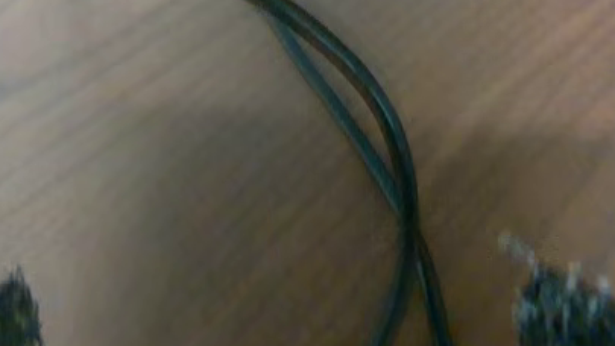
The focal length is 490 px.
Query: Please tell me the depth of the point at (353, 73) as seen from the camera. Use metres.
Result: 0.155 metres.
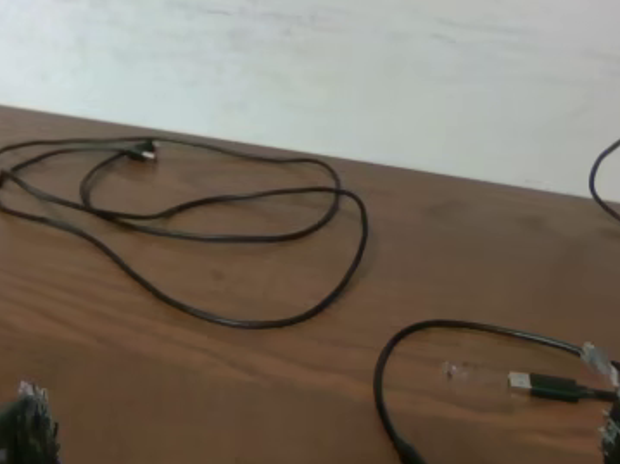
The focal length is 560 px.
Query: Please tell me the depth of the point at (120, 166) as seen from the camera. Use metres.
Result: 0.564 metres.
